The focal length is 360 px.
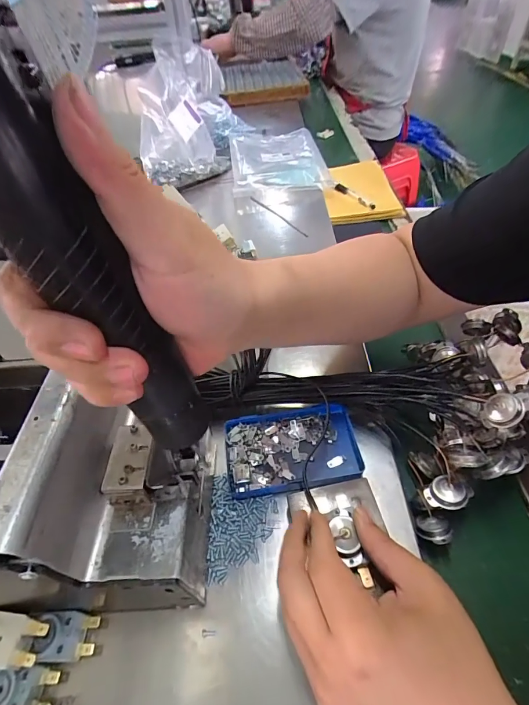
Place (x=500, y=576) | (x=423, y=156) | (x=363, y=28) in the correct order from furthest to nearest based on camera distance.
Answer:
(x=423, y=156), (x=363, y=28), (x=500, y=576)

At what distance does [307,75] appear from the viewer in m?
1.298

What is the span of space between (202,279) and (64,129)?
0.061 m

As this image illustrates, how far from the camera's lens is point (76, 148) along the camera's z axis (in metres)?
0.107

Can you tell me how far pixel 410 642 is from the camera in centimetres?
17.7

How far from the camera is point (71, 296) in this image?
0.428 feet

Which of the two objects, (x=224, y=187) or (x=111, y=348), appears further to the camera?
(x=224, y=187)

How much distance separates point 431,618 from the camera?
7.52 inches

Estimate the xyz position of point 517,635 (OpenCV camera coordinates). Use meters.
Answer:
(0.175, 0.195, 0.251)

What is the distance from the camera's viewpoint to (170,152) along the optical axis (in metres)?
0.707

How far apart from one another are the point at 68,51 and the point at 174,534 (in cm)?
113.1

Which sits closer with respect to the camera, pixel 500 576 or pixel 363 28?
pixel 500 576

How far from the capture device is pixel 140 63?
163.1 cm

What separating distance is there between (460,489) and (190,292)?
0.266 m

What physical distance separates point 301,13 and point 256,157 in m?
0.729

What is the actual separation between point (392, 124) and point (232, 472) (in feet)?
5.032

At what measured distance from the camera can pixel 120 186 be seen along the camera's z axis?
4.64 inches

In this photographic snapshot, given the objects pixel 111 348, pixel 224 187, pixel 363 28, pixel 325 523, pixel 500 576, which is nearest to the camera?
pixel 111 348

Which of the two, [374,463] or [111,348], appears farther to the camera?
[374,463]

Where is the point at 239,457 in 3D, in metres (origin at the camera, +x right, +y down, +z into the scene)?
(-0.022, 0.094, 0.324)

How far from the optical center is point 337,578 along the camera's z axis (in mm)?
197

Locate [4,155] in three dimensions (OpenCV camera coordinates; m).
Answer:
(-0.075, -0.057, 0.105)

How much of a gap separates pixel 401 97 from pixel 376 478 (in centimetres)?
148.4
